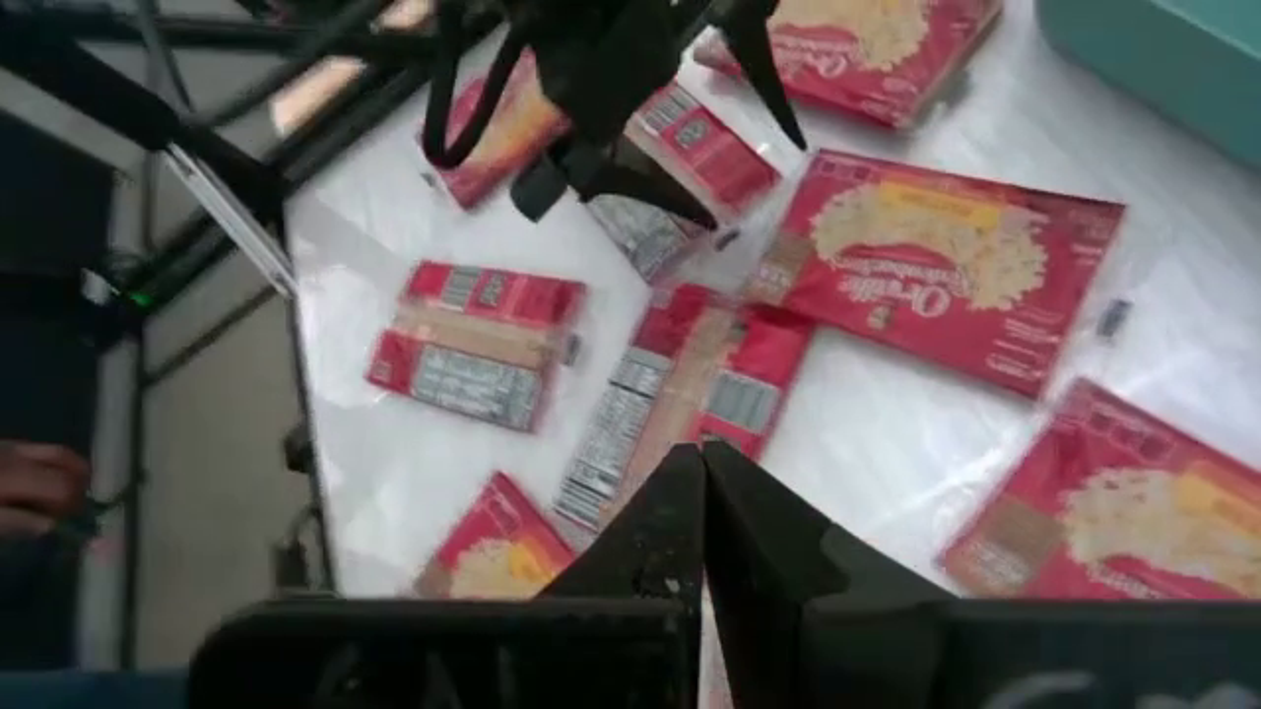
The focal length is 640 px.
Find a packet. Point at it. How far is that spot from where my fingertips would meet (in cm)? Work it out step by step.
Where the fingertips would meet: at (694, 467), depth ≈ 10.9 cm
Packet: at (930, 258), depth ≈ 32.5 cm
Forward = object depth - fingertip depth = 32.5 - 10.9 = 21.6 cm
Right of the fingertips ≈ 14.2 cm
Down from the fingertips ≈ -7.0 cm
Straight-line distance = √(forward² + right² + down²) = √(21.6² + 14.2² + (-7.0)²) = 26.8 cm
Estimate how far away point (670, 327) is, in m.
0.38
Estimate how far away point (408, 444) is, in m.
0.45
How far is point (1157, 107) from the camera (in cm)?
30.4
